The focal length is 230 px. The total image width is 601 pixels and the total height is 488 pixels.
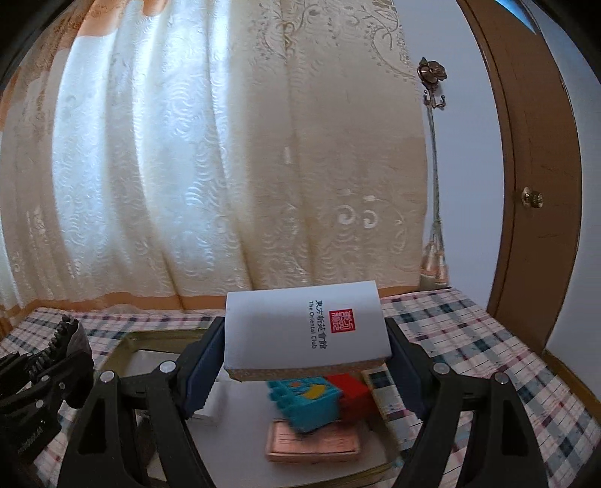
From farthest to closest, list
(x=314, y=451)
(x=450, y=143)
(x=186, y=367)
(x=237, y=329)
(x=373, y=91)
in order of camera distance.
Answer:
(x=450, y=143), (x=373, y=91), (x=314, y=451), (x=237, y=329), (x=186, y=367)

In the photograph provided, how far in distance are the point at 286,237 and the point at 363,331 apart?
27.1 centimetres

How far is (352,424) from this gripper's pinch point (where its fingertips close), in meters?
0.118

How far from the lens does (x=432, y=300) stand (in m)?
0.374

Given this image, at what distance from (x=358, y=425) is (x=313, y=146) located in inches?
13.23

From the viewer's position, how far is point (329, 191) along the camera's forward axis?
323 millimetres

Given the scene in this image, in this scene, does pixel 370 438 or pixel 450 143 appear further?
pixel 450 143

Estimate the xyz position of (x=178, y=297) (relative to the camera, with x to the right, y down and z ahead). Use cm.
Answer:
(-23.4, 7.3, 38.7)

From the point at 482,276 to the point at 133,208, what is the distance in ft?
2.642

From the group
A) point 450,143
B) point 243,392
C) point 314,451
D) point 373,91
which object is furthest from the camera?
point 450,143

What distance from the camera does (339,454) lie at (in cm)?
13.0

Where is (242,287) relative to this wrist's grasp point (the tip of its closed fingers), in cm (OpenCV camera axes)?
(-10.4, 1.2, 25.0)

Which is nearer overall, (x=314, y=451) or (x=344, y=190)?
(x=314, y=451)

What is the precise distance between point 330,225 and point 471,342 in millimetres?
282

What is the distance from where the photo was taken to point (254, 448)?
5.91 inches

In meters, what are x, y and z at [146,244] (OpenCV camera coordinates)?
(-0.271, -0.024, 0.331)

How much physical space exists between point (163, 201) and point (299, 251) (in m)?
0.239

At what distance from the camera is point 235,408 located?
0.194 metres

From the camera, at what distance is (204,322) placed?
1.173 feet

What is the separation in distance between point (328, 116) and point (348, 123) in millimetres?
30

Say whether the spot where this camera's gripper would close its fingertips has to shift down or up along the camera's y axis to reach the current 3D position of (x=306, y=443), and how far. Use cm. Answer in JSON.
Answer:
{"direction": "down", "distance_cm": 11.3}

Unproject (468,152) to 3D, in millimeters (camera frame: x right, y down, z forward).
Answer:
(374, -239, 380)

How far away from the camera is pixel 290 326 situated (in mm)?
100

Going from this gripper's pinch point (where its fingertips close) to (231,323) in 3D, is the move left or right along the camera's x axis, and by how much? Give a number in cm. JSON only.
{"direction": "left", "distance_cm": 3.5}

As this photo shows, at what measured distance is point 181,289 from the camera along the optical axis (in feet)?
1.248

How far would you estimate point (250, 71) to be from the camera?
25.6cm
